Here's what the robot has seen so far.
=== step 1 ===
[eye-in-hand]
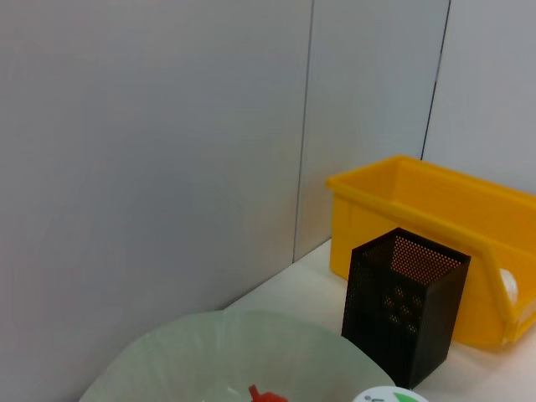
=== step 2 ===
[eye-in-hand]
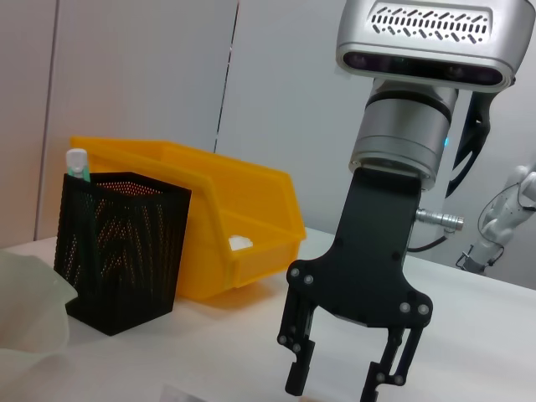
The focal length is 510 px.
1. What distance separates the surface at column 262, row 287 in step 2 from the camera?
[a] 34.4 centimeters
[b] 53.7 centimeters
b
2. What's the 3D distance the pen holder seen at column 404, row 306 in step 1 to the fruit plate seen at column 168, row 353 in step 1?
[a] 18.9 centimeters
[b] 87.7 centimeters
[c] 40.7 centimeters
a
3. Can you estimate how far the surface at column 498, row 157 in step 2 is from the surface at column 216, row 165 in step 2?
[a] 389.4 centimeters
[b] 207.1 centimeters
b
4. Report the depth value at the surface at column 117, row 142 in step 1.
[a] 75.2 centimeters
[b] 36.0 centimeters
b
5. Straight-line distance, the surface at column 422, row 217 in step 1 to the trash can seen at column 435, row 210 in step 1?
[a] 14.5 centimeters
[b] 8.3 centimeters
a
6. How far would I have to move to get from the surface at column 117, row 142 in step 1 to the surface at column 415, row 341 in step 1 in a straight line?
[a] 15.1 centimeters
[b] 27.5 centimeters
b
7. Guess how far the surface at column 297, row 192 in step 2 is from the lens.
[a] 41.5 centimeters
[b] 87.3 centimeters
b
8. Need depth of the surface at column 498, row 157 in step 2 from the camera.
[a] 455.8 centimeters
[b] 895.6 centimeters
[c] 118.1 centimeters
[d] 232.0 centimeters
d
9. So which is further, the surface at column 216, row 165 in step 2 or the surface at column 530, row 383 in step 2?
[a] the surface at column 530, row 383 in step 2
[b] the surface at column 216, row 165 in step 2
b
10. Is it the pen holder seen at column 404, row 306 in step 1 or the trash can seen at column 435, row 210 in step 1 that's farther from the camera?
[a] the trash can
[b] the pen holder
a
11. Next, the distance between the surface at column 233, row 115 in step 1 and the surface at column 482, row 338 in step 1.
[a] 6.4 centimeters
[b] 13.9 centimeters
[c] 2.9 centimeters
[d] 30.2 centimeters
d
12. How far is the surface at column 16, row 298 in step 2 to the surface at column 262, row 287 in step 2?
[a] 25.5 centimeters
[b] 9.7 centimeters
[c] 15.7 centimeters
a
